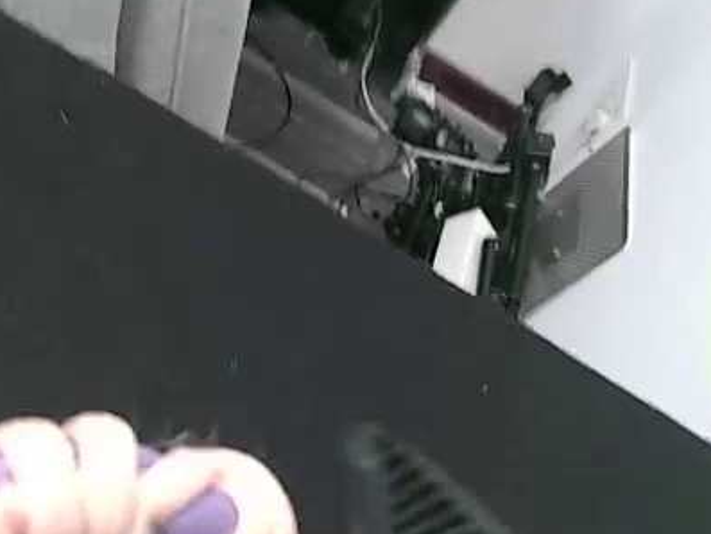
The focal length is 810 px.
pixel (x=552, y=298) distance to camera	1.2 m
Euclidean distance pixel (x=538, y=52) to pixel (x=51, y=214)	1.5 m
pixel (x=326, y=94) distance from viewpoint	1.5 m
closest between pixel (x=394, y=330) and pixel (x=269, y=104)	pixel (x=394, y=330)
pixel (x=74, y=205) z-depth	0.3 m
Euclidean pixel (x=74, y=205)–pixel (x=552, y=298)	1.0 m
